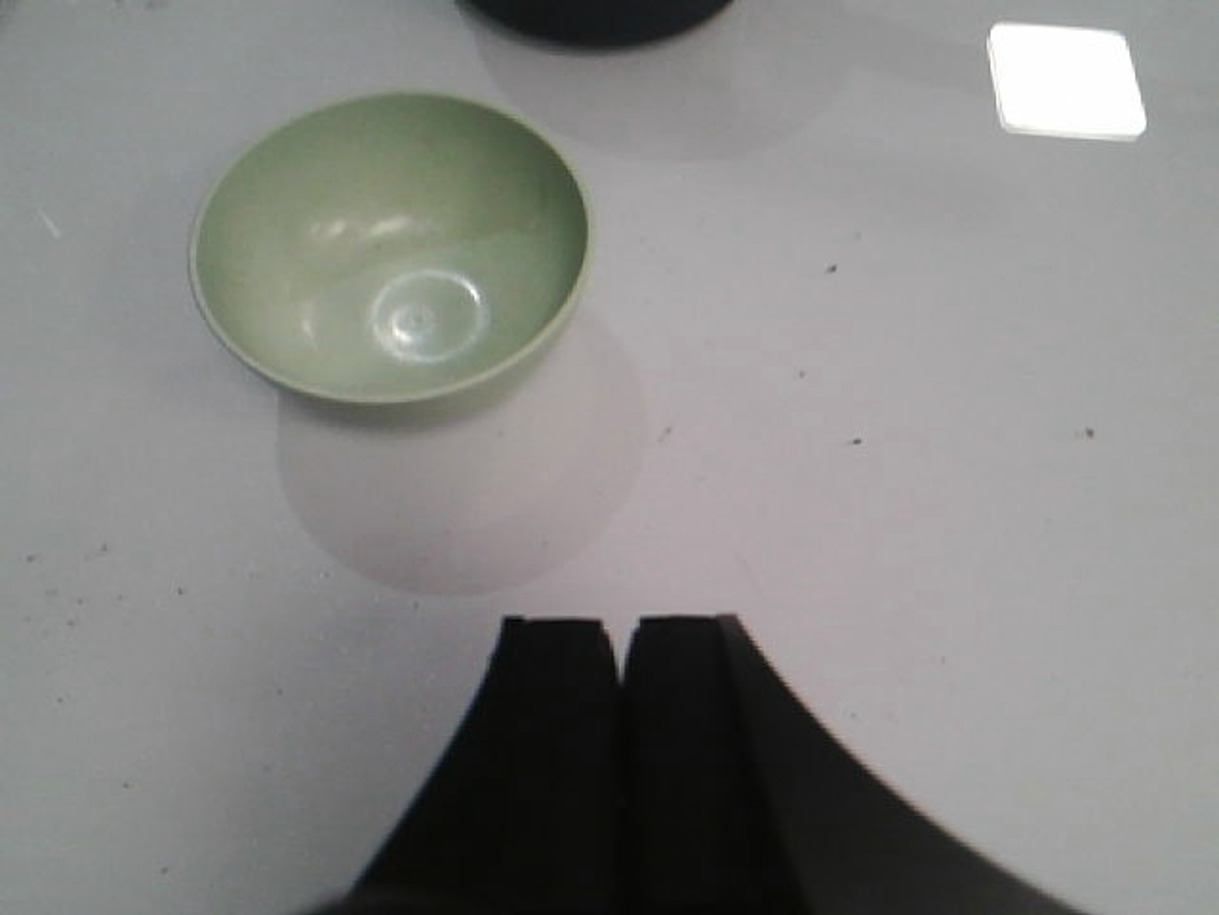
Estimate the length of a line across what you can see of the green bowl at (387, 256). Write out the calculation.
True span: about 13.5 cm
Edges: (191, 248), (587, 248)
Apparent span = 587 - 191 = 396 px
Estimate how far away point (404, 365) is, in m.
0.366
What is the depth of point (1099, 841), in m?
0.291
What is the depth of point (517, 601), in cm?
32.2
